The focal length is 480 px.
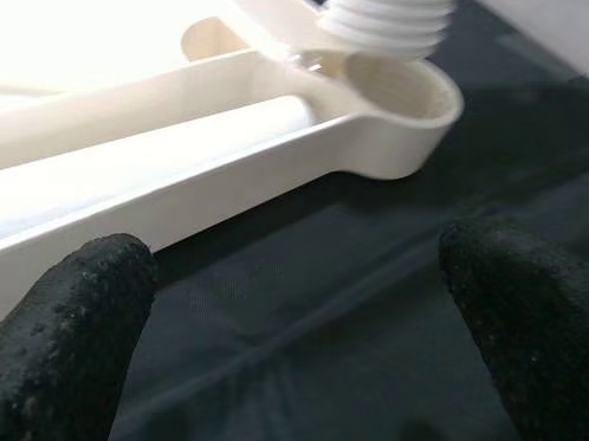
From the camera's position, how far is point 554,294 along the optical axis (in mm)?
72

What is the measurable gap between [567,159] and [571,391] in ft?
0.766

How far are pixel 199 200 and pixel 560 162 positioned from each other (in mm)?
201

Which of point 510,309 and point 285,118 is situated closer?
point 510,309

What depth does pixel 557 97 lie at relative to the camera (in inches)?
12.06

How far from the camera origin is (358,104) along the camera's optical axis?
196mm

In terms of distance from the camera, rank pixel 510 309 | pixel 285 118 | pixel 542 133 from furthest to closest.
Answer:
pixel 542 133, pixel 285 118, pixel 510 309

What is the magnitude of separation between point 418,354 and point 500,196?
3.99 inches

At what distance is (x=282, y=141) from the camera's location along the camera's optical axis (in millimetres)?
169

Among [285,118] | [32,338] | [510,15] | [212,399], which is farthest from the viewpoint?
[510,15]

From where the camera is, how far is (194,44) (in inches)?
8.60

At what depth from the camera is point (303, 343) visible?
16.0cm

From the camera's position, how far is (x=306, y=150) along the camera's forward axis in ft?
0.604

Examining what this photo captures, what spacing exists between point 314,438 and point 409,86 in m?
0.158

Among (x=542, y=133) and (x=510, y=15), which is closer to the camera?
(x=542, y=133)

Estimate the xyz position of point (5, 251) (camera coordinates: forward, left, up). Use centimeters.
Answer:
(11.9, 7.4, -0.8)

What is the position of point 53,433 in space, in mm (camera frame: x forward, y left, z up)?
(59, 30, -27)

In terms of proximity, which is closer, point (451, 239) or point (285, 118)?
point (451, 239)

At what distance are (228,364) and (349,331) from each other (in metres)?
0.043

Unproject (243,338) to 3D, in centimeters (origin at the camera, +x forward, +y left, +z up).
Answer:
(15.6, 1.7, -3.8)

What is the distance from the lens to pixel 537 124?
28.0 cm

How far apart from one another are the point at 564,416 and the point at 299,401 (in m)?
0.091

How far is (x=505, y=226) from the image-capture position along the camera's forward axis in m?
0.087
